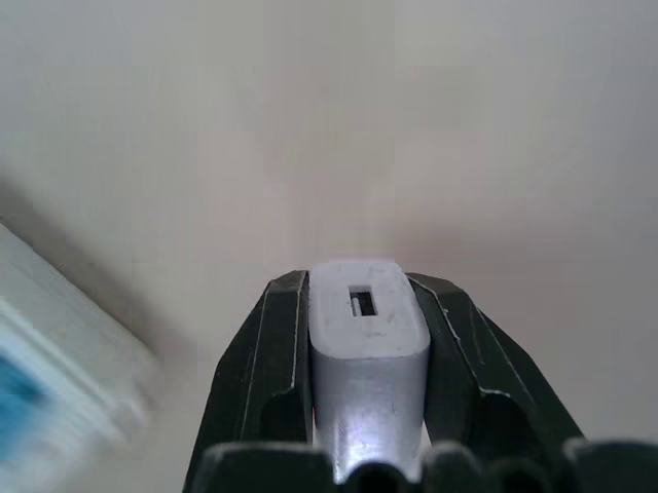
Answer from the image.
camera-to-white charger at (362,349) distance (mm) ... 71
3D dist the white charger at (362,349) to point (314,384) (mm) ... 12
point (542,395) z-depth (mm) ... 61
